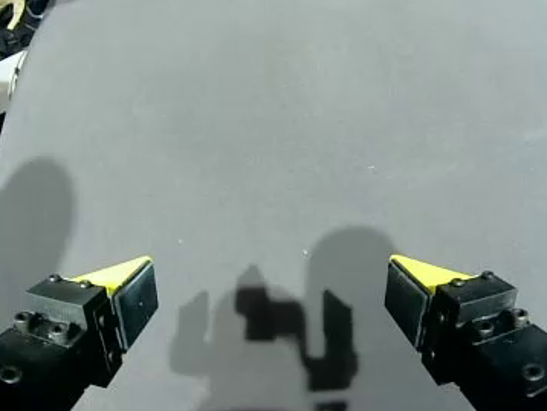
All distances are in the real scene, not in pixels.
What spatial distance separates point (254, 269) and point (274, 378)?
0.087 metres

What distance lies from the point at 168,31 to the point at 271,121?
176mm

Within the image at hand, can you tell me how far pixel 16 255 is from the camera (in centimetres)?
25.6

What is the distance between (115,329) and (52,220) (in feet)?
0.802

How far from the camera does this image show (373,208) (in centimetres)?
25.0

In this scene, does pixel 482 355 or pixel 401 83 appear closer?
pixel 482 355

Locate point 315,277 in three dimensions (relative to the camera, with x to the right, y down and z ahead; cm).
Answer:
(3.1, 5.5, 24.0)

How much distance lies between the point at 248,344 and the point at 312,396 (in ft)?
0.210

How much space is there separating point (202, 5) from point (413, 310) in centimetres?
38.0

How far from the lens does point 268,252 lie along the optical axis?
247mm

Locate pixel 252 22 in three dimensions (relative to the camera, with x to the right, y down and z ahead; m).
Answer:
(-0.023, -0.199, 0.313)

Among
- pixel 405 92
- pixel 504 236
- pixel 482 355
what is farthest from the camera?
pixel 405 92

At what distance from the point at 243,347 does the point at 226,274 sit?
5.9cm

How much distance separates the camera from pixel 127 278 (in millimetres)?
98

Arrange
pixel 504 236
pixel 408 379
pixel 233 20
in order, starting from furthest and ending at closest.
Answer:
pixel 233 20 > pixel 504 236 > pixel 408 379

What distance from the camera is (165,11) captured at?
32.9cm

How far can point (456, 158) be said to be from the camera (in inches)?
10.02

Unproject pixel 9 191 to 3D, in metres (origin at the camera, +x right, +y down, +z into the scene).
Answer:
(-0.294, 0.000, 0.276)

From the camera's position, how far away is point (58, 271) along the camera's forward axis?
25.1 centimetres

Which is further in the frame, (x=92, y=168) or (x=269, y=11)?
(x=269, y=11)

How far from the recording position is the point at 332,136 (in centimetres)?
26.9

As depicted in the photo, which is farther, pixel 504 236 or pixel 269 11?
pixel 269 11

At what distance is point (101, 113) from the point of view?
0.963 feet
